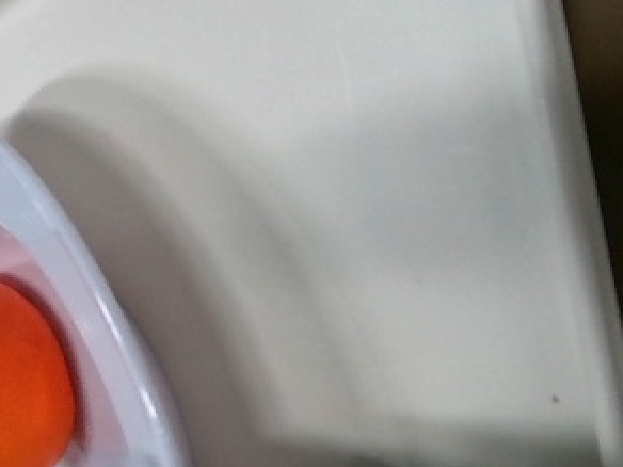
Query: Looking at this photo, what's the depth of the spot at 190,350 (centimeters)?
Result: I'd estimate 21.5 cm.
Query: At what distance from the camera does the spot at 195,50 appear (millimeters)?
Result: I'd estimate 186 mm.
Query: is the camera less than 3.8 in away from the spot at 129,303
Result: Nope.
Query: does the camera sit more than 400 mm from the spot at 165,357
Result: Nope.
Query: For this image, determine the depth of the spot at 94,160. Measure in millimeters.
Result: The spot at 94,160 sits about 230 mm away.
